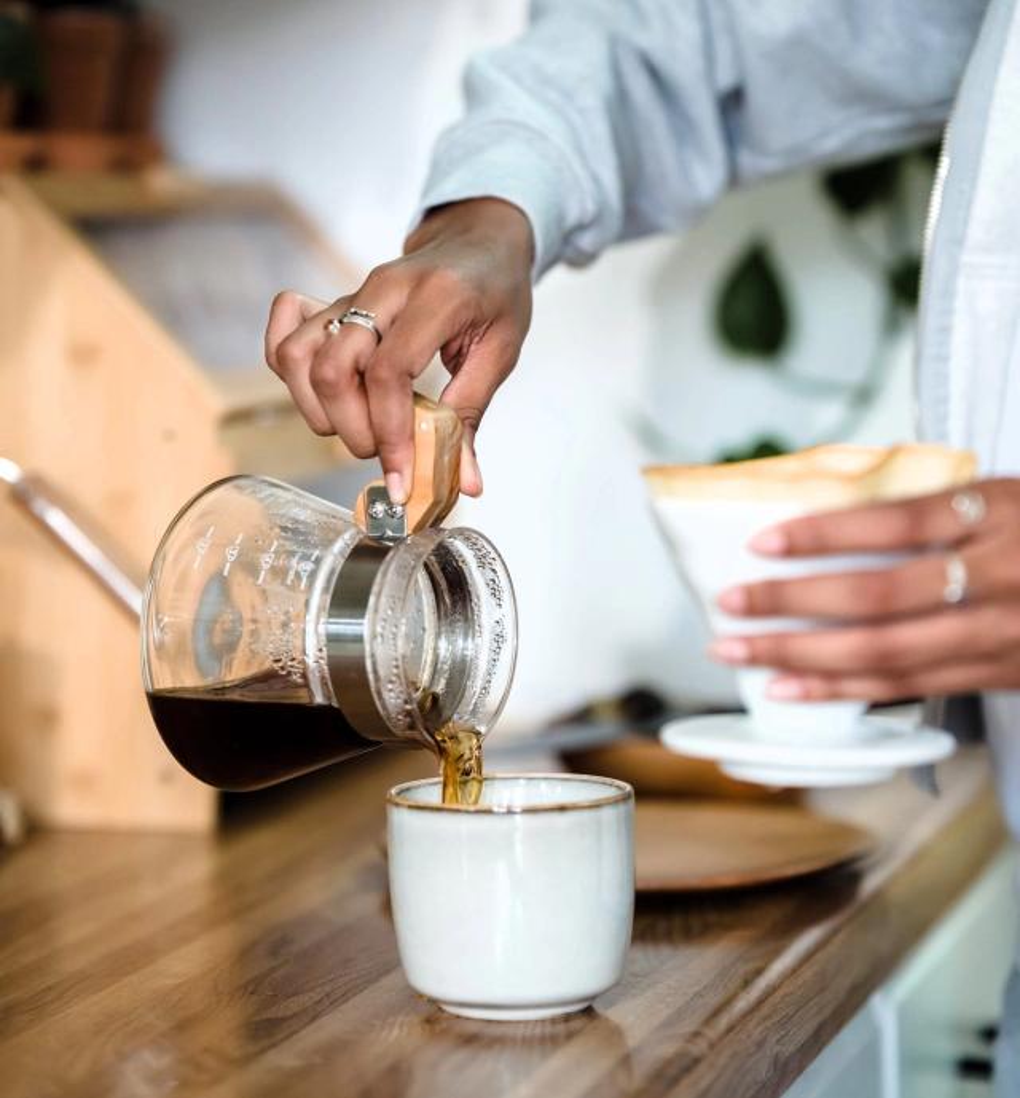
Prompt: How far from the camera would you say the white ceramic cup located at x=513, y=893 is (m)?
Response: 0.999 metres

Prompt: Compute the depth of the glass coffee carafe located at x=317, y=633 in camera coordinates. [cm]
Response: 100.5 centimetres

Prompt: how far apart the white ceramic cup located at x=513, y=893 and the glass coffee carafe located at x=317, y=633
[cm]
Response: 12.0 centimetres

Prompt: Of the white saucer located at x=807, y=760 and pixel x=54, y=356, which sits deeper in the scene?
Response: pixel x=54, y=356

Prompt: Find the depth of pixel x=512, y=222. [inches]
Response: 46.6 inches

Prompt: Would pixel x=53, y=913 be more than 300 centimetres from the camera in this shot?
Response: no

